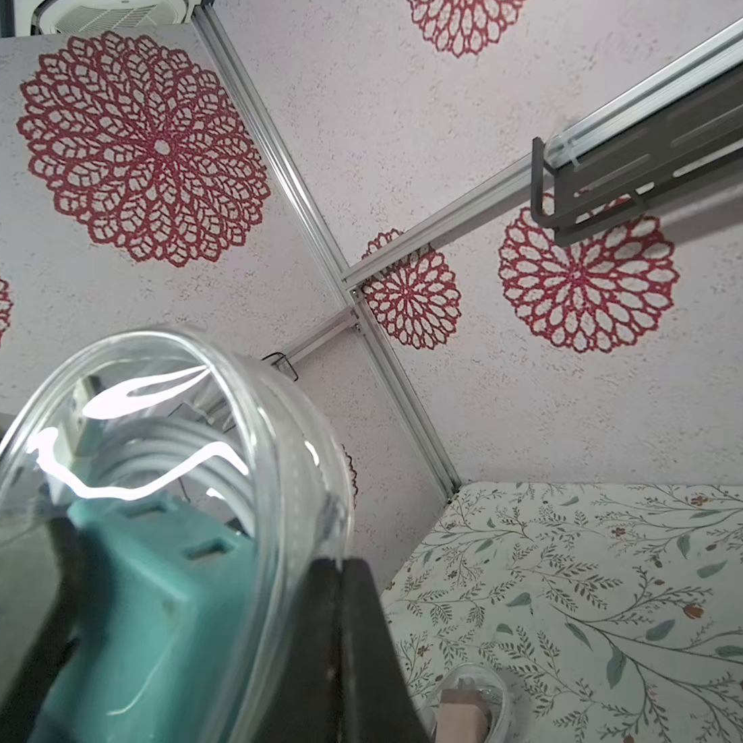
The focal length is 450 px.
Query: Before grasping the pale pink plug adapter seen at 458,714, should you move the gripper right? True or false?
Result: true
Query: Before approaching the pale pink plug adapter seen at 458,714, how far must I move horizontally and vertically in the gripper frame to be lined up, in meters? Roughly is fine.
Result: 0.11 meters right; 0.40 meters down
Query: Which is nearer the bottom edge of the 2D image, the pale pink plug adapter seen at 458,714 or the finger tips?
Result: the pale pink plug adapter seen at 458,714
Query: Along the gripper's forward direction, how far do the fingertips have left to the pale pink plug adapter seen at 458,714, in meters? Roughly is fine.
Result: 0.17 meters
